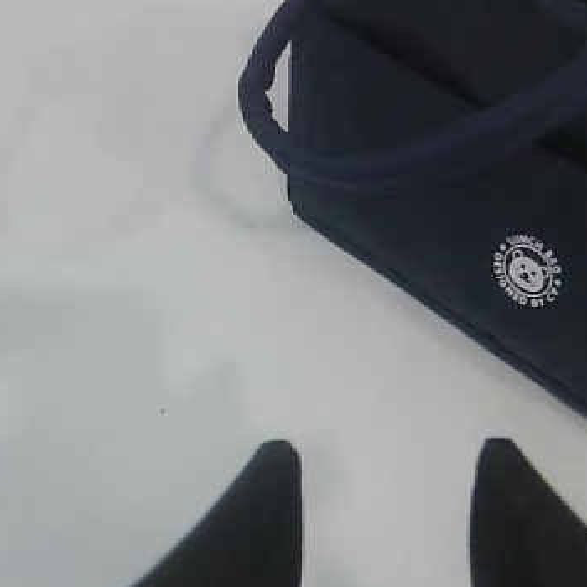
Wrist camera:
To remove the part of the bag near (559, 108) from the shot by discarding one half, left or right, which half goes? Right
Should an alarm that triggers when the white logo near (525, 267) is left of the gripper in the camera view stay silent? Yes
